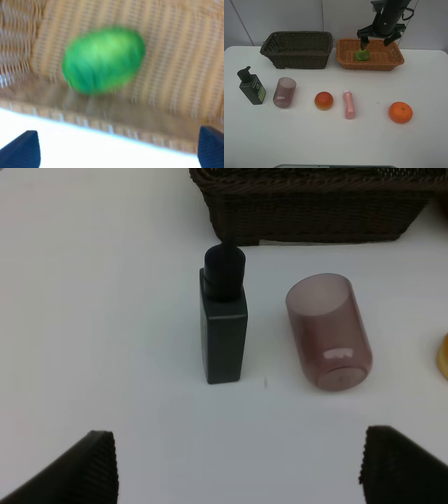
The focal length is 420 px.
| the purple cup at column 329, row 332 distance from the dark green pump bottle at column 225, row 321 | 11.4 cm |
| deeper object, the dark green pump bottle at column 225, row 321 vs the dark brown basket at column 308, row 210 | the dark brown basket |
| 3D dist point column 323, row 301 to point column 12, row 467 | 30.8 cm |
